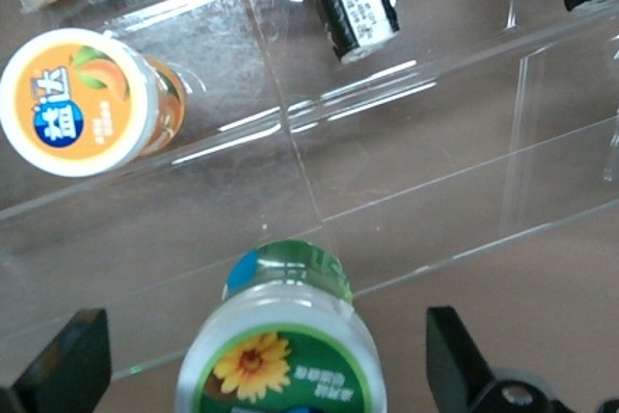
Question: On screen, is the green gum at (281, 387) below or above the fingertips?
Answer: below

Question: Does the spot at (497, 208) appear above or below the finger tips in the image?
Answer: above

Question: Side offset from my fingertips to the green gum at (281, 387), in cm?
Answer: 0.3 cm right

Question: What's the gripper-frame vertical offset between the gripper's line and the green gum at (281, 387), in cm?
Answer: 1.0 cm down

